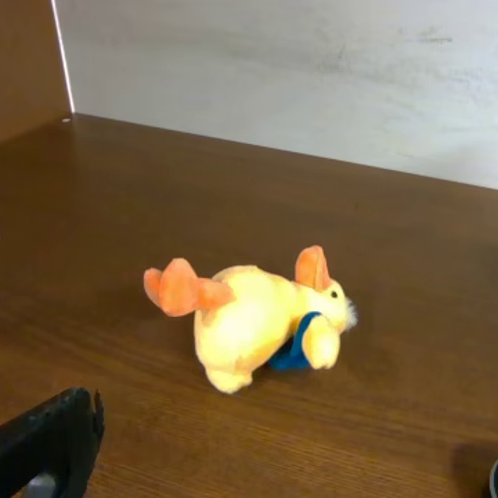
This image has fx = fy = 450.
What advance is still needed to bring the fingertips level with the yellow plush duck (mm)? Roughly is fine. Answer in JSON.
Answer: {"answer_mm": 161}
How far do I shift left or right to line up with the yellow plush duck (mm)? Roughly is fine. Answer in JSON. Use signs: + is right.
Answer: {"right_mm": -27}
